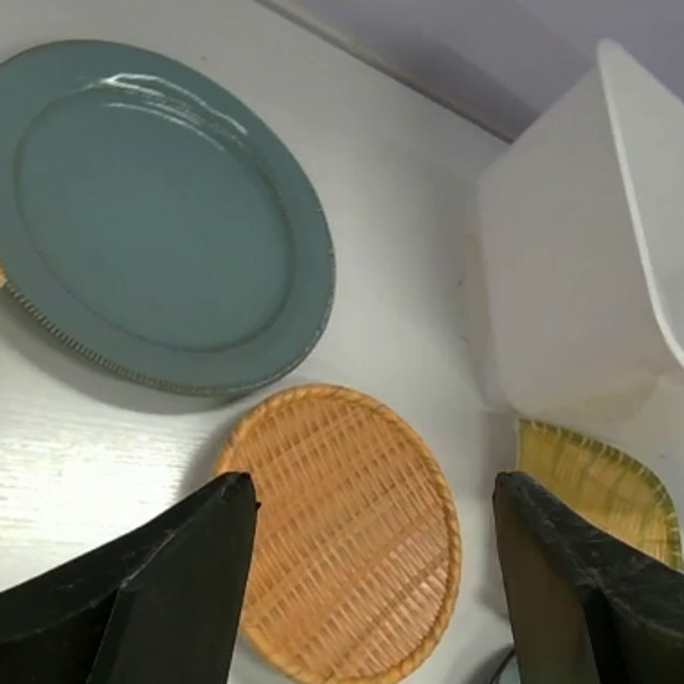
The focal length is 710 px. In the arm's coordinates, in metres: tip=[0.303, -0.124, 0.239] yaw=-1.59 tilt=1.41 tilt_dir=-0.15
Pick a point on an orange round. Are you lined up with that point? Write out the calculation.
Orange round: at (351, 591)
Spot straight below the gripper: (54, 627)
Error right in the picture ≈ 0.153 m
Error up in the picture ≈ 0.036 m
Picture right, in the arm's axes = (cos(yaw), sin(yaw)) = (cos(-1.59), sin(-1.59)) = (-0.019, -1.000)
Picture up, in the arm's axes = (-sin(yaw), cos(yaw)) = (1.000, -0.019)
Move = error right × picture right + error up × picture up = 0.153 × (-0.019, -1.000) + 0.036 × (1.000, -0.019) = (0.033, -0.154) m
New position = tip + move = (0.303, -0.124) + (0.033, -0.154) = (0.336, -0.278) m
Distance to move = √(0.033² + (-0.154)²) = 0.157 m
Lined up (within 0.02 m)? 0.157 ≥ 0.02, so no
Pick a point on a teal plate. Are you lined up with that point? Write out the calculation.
Teal plate: at (152, 222)
Spot straight below the gripper: (54, 627)
Error right in the picture ≈ 0.002 m
Error up in the picture ≈ 0.219 m
Picture right, in the arm's axes = (cos(yaw), sin(yaw)) = (cos(-1.59), sin(-1.59)) = (-0.019, -1.000)
Picture up, in the arm's axes = (-sin(yaw), cos(yaw)) = (1.000, -0.019)
Move = error right × picture right + error up × picture up = 0.002 × (-0.019, -1.000) + 0.219 × (1.000, -0.019) = (0.219, -0.006) m
New position = tip + move = (0.303, -0.124) + (0.219, -0.006) = (0.522, -0.130) m
Distance to move = √(0.219² + (-0.006)²) = 0.219 m
Lined up (within 0.02 m)? 0.219 ≥ 0.02, so no
